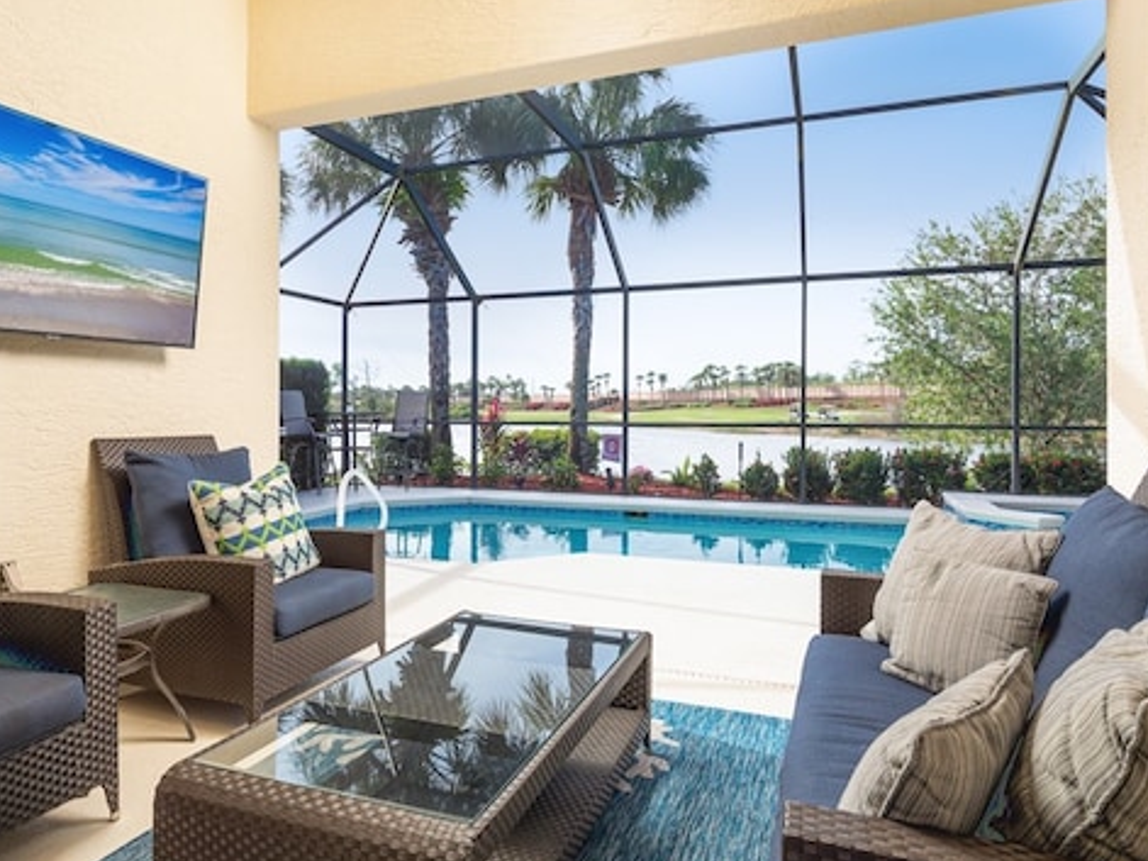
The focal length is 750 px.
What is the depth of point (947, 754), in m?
0.97
